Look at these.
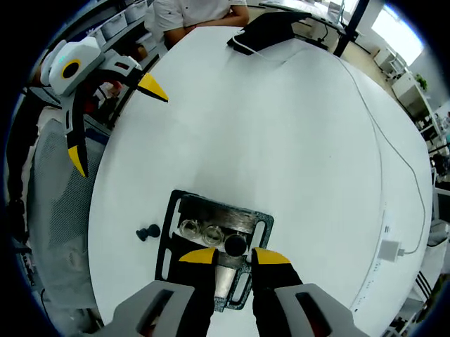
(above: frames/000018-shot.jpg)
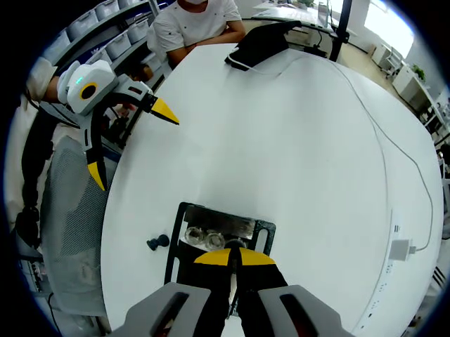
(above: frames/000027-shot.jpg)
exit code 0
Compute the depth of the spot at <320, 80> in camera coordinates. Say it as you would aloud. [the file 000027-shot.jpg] twenty-six centimetres
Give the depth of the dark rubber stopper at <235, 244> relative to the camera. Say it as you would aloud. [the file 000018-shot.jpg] twelve centimetres
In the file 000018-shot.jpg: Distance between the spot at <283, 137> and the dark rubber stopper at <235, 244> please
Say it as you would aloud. sixteen centimetres
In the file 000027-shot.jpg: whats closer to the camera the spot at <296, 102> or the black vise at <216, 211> the black vise at <216, 211>
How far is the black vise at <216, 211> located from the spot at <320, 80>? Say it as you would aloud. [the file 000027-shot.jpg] thirty-seven centimetres
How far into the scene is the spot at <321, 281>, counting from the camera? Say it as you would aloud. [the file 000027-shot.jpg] fifteen centimetres
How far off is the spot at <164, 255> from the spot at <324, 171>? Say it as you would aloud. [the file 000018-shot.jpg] twenty-six centimetres
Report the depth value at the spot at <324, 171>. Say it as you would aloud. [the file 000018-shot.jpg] nineteen centimetres
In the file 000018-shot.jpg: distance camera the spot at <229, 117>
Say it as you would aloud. twenty-one centimetres
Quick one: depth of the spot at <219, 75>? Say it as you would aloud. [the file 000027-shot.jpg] twenty-nine centimetres
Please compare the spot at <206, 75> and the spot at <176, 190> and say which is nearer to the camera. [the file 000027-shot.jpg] the spot at <176, 190>
